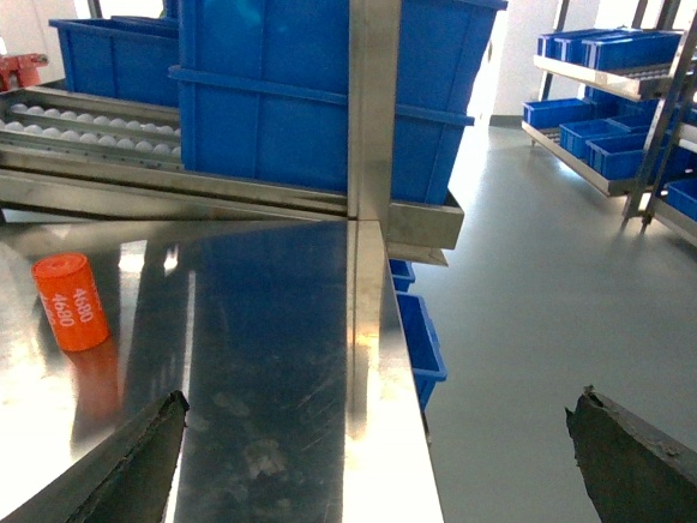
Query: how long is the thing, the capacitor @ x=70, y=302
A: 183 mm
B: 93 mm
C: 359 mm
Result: B
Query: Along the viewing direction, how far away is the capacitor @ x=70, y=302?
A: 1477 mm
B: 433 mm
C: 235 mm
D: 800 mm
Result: B
